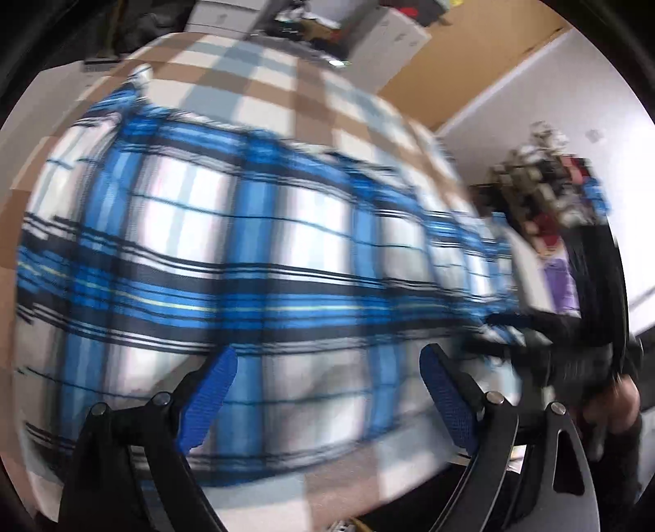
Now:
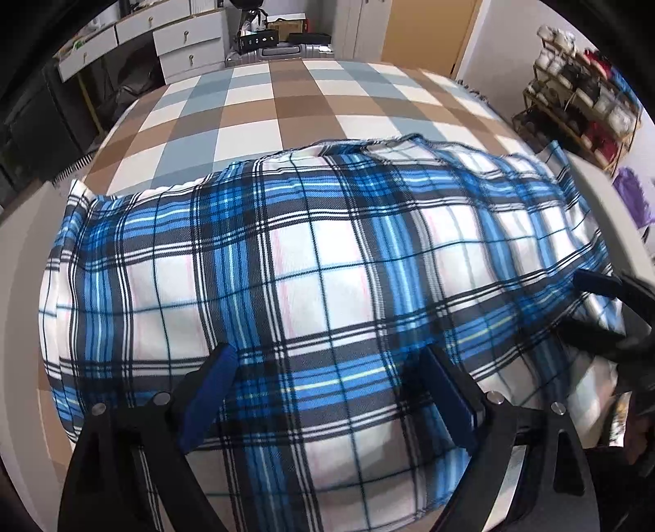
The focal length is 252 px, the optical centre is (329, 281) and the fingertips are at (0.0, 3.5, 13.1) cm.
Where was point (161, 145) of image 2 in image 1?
[189, 84]
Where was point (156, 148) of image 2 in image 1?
[184, 84]
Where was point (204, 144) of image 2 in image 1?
[227, 102]
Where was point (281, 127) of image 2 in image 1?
[293, 120]
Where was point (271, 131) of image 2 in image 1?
[284, 117]
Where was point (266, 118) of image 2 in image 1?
[283, 105]
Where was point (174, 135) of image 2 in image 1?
[202, 81]
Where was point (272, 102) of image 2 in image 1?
[292, 94]
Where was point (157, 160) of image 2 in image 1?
[184, 95]
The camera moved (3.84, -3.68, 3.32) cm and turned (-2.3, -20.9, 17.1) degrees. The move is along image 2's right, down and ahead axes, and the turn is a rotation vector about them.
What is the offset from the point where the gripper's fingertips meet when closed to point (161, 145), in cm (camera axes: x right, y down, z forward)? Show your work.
Match in image 1: (189, 84)
Lens distortion: too large to triangulate
Depth ≈ 19.4 cm
Right of the camera ≈ -17.8 cm
Down from the camera ≈ -14.4 cm
From the fingertips = (right, down, depth) − fingertips = (-17.8, -14.4, 19.4) − (0.0, 3.5, 13.1) = (-17.8, -17.9, 6.3) cm
Between the fingers? no
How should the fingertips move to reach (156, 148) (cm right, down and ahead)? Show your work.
Match in image 1: (184, 84)
Lens distortion: too large to triangulate
Depth ≈ 19.2 cm
Right of the camera ≈ -18.3 cm
Down from the camera ≈ -14.0 cm
From the fingertips = (right, down, depth) − fingertips = (-18.3, -14.0, 19.2) − (0.0, 3.5, 13.1) = (-18.3, -17.5, 6.1) cm
Between the fingers? no
